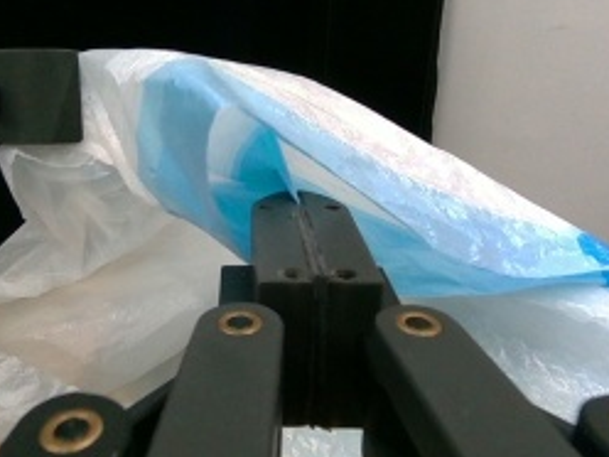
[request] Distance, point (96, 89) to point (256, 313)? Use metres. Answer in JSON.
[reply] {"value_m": 0.095}
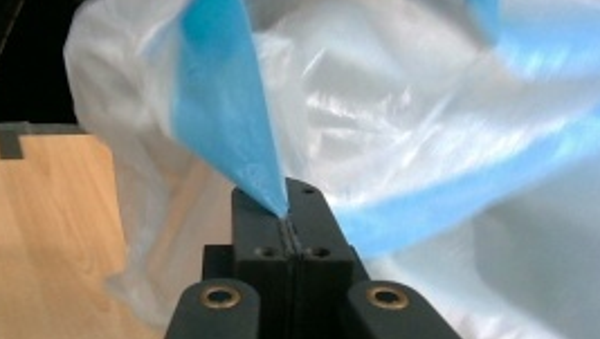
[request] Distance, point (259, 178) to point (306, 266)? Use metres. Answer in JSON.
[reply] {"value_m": 0.029}
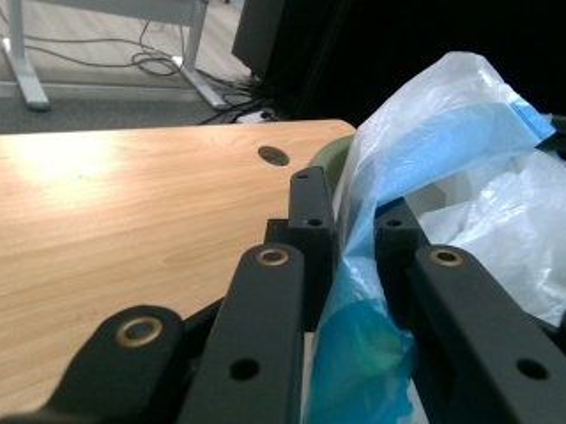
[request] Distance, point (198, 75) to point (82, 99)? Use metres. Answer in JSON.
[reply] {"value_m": 0.661}
